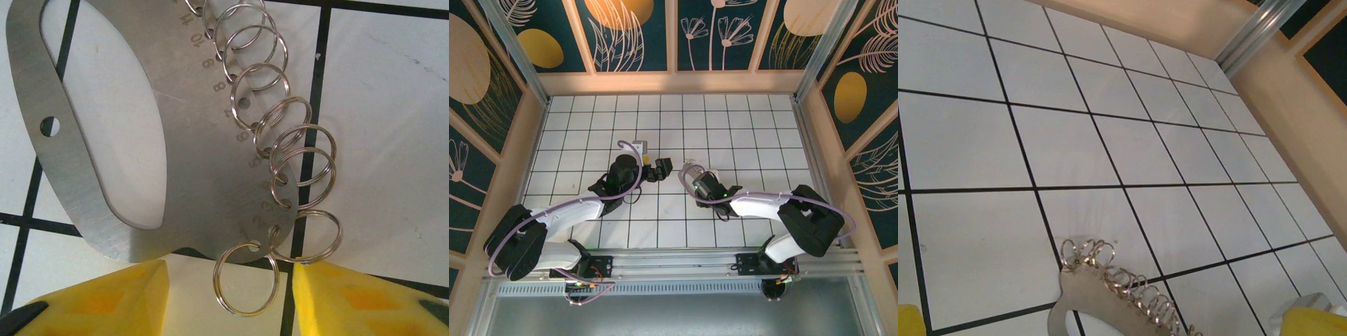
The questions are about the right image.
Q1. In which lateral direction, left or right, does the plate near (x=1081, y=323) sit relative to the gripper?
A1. Left.

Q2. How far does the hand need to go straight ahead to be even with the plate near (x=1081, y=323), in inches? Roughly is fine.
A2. Approximately 5 inches.

